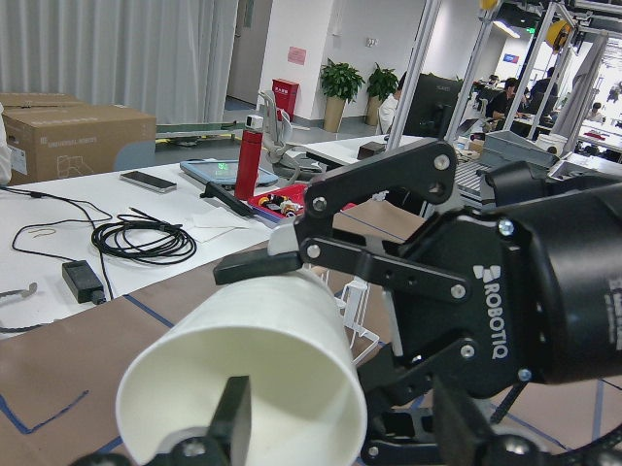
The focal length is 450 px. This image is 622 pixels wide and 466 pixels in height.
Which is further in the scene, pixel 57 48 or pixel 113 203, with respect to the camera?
pixel 57 48

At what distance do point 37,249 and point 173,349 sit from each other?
0.957 m

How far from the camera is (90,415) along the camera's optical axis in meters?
0.532

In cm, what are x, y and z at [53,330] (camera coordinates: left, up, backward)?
(37.1, -13.7, -64.3)

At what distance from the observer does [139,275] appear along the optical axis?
37.44 inches

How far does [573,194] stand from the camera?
177 millimetres

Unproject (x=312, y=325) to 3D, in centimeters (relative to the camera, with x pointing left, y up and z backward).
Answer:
(0.0, -2.9, -14.3)

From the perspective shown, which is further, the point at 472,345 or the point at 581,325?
the point at 472,345

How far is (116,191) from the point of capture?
1302 mm

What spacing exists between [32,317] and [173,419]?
0.738 m

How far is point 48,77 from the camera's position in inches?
127.45

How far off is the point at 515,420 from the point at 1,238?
1.051 m

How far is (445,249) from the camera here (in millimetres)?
175

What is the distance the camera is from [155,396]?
0.164 m

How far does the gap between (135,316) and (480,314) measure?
64.2cm

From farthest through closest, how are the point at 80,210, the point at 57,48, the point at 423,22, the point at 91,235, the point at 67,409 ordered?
1. the point at 57,48
2. the point at 423,22
3. the point at 80,210
4. the point at 91,235
5. the point at 67,409

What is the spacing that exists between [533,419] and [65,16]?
12.290 feet

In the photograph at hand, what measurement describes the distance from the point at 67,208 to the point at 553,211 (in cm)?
121.7

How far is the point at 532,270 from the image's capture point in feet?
0.536

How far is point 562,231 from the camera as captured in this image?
16.1 cm

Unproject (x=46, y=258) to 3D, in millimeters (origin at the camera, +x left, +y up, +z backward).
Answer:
(553, -49, -931)

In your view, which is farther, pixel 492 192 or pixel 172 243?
pixel 172 243

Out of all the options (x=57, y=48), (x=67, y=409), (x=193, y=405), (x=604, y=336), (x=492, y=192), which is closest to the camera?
(x=604, y=336)
